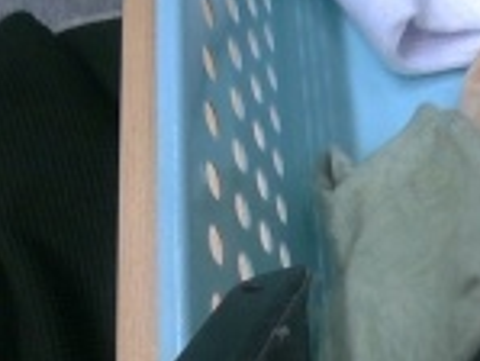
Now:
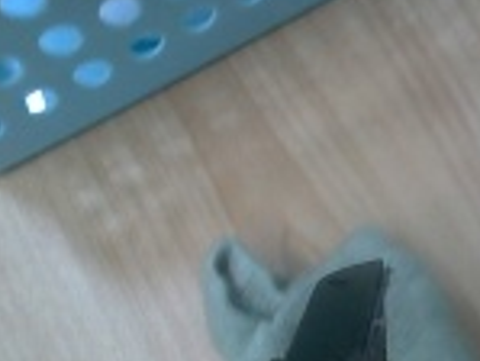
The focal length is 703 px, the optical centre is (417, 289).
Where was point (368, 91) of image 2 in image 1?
out of view
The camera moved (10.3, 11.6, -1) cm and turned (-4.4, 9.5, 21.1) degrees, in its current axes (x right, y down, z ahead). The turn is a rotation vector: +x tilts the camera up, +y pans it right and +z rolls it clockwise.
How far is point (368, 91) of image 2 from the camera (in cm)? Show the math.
Same point in image 1: out of view, so can't triangulate
Estimated depth ≈ 19.5 cm
